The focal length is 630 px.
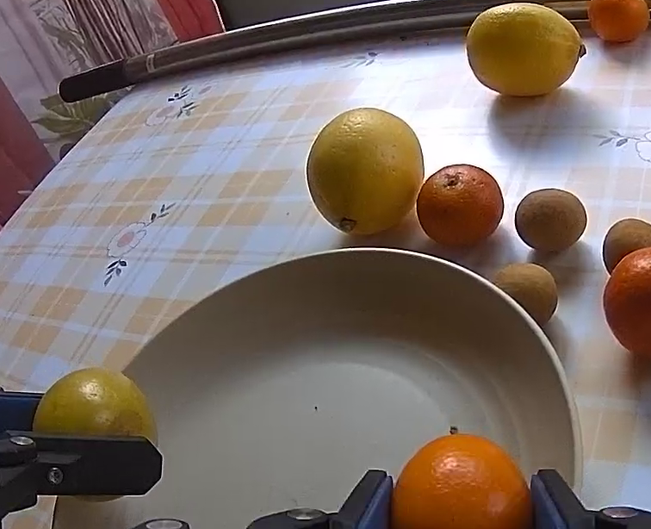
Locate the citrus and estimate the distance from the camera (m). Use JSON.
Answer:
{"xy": [94, 405], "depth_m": 0.206}

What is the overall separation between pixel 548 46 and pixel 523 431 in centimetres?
21.5

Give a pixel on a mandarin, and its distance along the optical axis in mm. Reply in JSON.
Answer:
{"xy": [460, 204], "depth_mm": 263}

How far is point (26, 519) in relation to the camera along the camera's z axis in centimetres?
27.0

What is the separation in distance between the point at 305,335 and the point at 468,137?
15.0 cm

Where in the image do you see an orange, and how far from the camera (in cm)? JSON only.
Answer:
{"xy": [462, 508], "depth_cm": 11.6}

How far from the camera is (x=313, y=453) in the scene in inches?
8.99

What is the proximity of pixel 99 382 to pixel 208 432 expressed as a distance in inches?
2.36

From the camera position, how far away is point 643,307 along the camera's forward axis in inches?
7.36

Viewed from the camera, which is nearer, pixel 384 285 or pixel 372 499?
pixel 372 499

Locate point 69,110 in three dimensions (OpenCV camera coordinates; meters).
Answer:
(-0.395, -0.234, 0.905)

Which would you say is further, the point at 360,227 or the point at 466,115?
the point at 466,115

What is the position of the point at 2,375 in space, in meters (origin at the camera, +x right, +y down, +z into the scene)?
(-0.205, 0.062, 0.362)

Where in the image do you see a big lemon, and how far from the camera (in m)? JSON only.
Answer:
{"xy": [365, 170], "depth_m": 0.276}

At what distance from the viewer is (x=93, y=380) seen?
0.697ft

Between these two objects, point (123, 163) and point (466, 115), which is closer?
point (466, 115)

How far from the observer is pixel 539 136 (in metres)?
0.318

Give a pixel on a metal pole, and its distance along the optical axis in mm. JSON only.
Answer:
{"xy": [376, 21], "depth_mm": 475}

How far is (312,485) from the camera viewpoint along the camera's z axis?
0.218 metres

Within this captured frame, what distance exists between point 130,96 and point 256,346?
44.0 cm

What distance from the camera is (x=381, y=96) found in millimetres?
411

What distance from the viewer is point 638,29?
1.145ft
